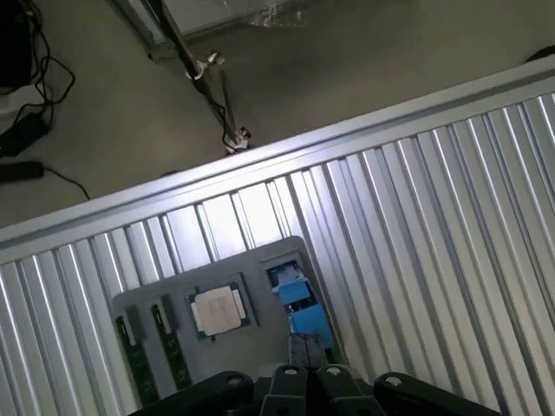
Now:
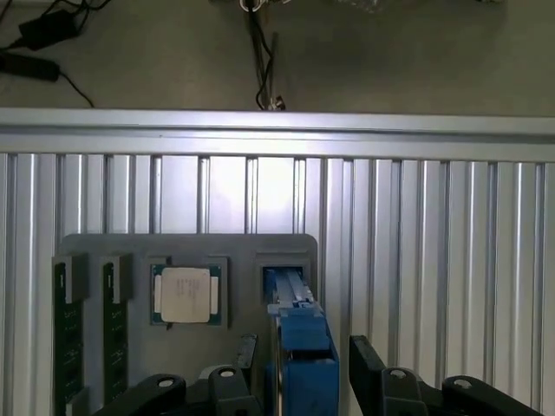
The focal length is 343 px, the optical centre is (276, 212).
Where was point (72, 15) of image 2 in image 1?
[39, 114]
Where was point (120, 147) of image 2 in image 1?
[133, 218]
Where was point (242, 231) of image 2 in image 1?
[244, 250]
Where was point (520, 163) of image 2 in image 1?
[434, 130]
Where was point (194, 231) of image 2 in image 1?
[209, 262]
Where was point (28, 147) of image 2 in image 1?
[64, 240]
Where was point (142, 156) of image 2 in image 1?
[151, 219]
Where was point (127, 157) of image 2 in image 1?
[140, 223]
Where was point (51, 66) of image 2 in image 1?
[34, 165]
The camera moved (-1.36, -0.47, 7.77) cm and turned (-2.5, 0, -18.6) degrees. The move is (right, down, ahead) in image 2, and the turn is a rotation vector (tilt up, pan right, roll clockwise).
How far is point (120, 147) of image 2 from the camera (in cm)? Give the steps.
Match in image 1: (133, 218)
Lens distortion: small
Without the rotation = (133, 218) rotated by (2.5, 0, 18.6) degrees = (141, 157)
Shift in x = 141 - 120 = 21 px
Pixels from centre = 141 - 276 = -135 px
Depth = (focal length * move right - pixels from centre * move ahead) / shift = (343 * (-1.36) - (-135) * 7.77) / 21 = (-466.48 - (-1048.95)) / 21 = 582.47 / 21 = 27.7 cm
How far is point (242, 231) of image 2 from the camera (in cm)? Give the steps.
Match in image 1: (244, 250)
Lens distortion: small
Without the rotation = (244, 250) rotated by (2.5, 0, 18.6) degrees = (236, 223)
Shift in y = 223 - 231 = -8 px, too small to triangulate
Estimated depth: about 27.9 cm
